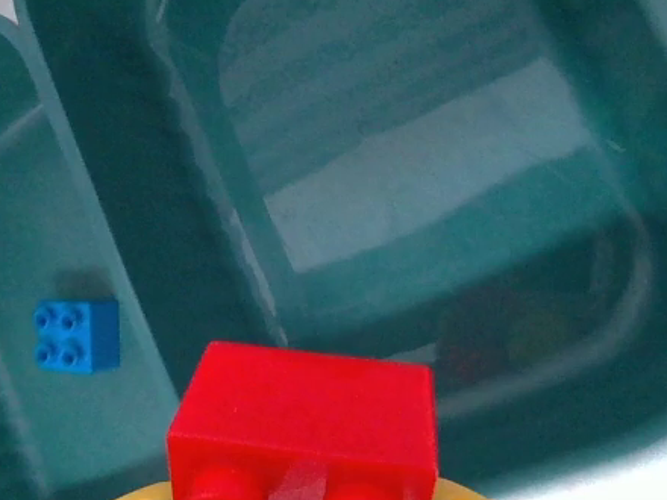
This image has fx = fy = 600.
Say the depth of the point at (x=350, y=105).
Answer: Somewhere near 23.1 centimetres.
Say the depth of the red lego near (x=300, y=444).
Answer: Somewhere near 6.7 centimetres.
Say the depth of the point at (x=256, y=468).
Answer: Somewhere near 6.8 centimetres.
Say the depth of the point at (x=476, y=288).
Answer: Somewhere near 21.3 centimetres.
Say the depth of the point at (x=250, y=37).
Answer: Somewhere near 24.7 centimetres.
